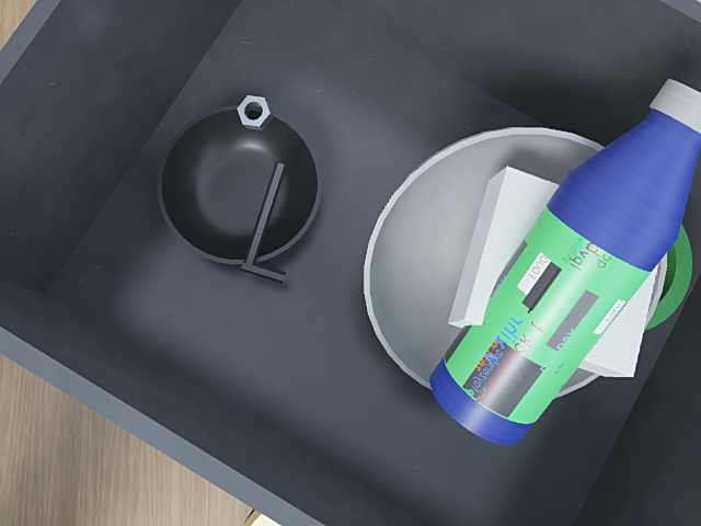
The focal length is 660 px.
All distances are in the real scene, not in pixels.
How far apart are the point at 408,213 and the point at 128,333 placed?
0.209 meters

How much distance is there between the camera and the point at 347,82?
0.477 meters

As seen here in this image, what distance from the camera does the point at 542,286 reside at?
0.295m

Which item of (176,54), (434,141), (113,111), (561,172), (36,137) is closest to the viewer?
(36,137)

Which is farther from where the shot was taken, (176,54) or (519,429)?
(176,54)

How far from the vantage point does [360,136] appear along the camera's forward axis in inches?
18.56

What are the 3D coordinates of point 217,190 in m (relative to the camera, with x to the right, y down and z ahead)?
(-0.092, -0.050, 0.458)

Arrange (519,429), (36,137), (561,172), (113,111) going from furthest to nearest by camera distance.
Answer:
1. (113,111)
2. (561,172)
3. (36,137)
4. (519,429)

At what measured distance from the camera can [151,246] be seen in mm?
455

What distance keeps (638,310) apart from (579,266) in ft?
0.217

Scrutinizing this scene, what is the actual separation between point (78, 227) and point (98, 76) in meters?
0.117

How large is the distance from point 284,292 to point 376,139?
126 millimetres

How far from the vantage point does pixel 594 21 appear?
1.146 ft

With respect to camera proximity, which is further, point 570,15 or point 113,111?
point 113,111

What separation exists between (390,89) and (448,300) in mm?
166

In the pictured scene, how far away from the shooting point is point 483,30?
1.348ft

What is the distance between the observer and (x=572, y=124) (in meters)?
0.455

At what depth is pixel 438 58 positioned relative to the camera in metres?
0.472

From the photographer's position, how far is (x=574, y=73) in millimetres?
401

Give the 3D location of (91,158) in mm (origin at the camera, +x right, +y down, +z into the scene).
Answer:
(-159, -64, 407)

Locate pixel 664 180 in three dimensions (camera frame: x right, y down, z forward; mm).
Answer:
(131, -34, 276)

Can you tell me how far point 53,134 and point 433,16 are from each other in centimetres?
24.2

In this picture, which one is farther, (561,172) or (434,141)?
(434,141)
